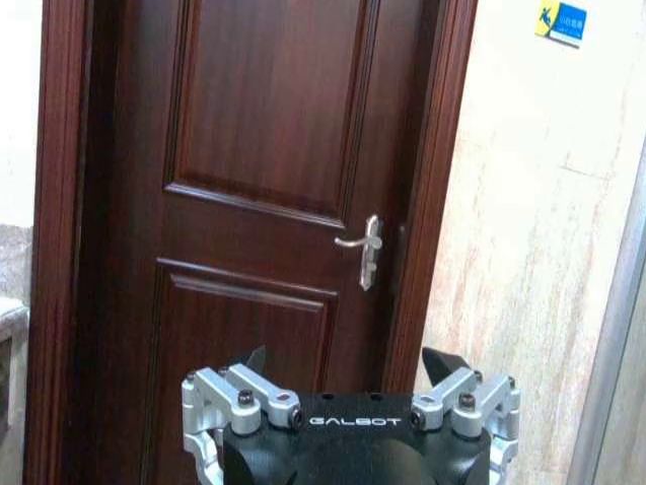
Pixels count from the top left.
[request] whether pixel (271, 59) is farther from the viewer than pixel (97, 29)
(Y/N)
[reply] Y
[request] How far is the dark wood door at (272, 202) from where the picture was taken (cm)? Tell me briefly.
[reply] About 77.8 centimetres from the camera.
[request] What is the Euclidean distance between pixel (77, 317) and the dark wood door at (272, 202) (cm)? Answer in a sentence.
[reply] I'd say 43.1 centimetres.
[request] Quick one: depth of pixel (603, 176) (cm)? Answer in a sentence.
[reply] That's 75.1 centimetres.
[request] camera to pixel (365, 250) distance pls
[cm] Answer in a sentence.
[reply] It's 80.3 centimetres away.
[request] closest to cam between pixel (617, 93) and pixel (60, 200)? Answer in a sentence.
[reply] Pixel (60, 200) is in front.
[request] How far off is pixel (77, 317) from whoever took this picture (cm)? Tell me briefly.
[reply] Estimated at 66.3 centimetres.
